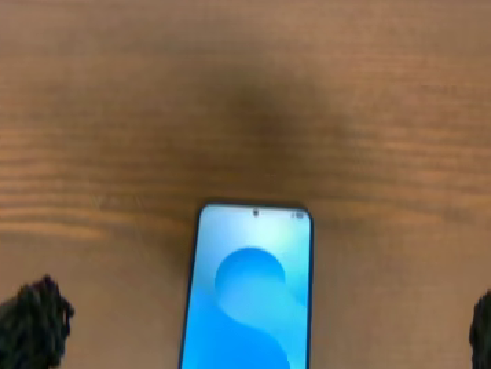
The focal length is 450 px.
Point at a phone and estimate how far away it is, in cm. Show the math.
Pixel: (248, 303)
Edges: (187, 302), (309, 307)
Size in the image = sqrt((309 - 187)^2 + (307 - 302)^2) = 122 px
True size: about 7.3 cm
Distance from the camera = focal length * true size / size in the image = 450 * 7.3 / 122 = 26.9 cm
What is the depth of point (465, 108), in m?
0.33
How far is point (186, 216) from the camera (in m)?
0.29
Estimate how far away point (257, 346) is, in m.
0.26
